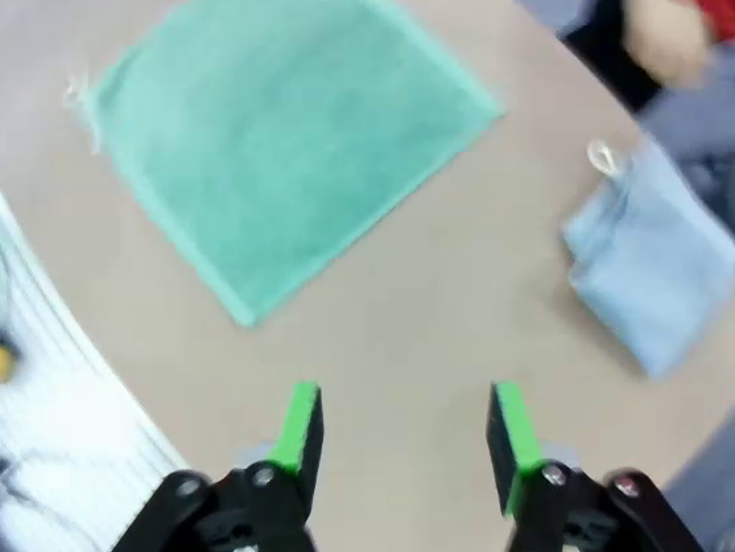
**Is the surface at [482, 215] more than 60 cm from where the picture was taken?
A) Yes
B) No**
B

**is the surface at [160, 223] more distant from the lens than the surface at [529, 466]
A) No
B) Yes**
B

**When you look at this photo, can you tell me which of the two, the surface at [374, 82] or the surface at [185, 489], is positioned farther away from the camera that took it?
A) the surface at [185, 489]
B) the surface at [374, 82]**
B

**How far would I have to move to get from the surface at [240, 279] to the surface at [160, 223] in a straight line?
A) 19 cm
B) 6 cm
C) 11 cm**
C

